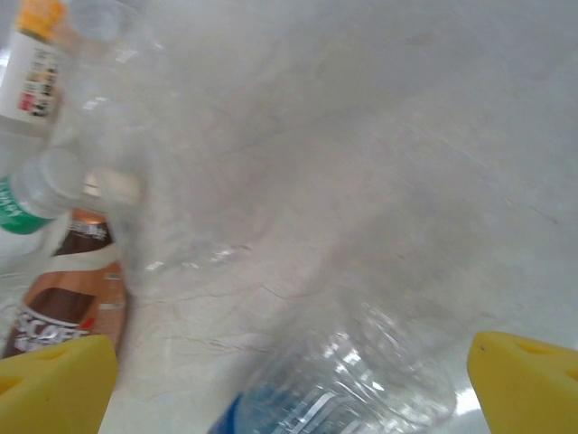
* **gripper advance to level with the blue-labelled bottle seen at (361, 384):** 56 millimetres.
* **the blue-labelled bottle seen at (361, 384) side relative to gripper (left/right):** Right.
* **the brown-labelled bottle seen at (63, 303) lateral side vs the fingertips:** Left.
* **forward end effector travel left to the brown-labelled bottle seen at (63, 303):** 88 millimetres.
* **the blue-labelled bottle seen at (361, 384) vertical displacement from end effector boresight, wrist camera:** Down: 82 millimetres.
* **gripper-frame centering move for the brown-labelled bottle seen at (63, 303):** Left: 127 millimetres, down: 58 millimetres.
